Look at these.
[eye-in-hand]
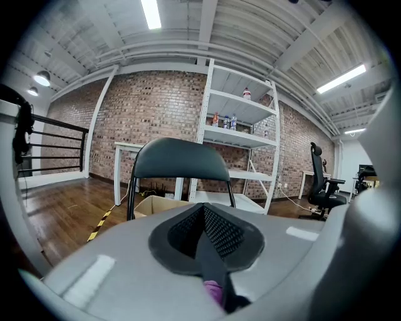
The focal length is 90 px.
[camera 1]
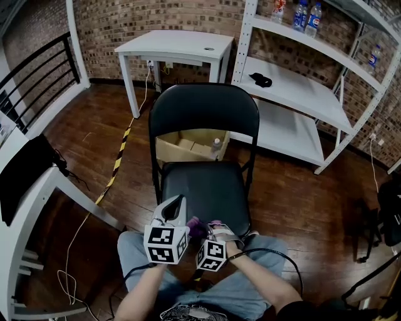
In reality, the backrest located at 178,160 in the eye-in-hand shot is 16.9 cm wide.
